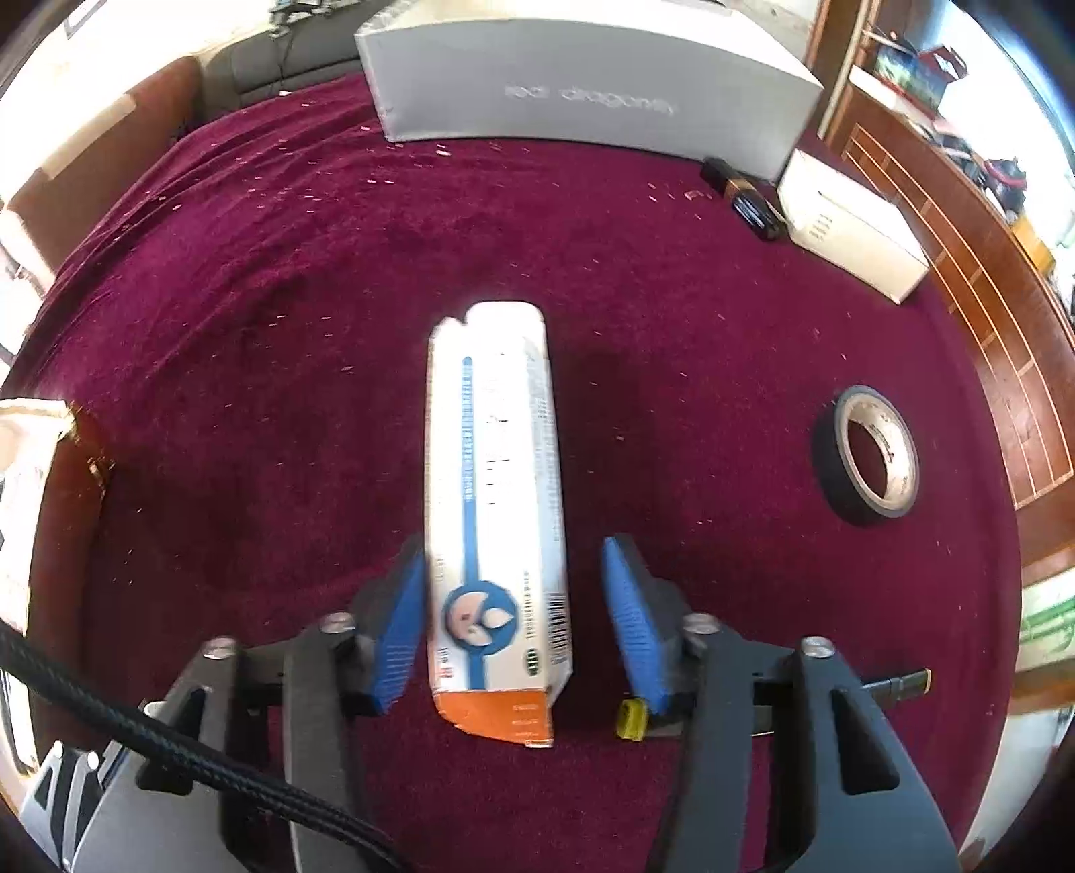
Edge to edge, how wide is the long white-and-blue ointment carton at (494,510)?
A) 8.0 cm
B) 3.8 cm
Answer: B
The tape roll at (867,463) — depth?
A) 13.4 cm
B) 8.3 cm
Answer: A
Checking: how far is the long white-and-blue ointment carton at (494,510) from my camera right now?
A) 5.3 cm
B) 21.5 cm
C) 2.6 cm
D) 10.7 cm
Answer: D
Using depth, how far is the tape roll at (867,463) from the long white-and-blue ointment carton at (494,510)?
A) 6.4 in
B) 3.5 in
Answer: A
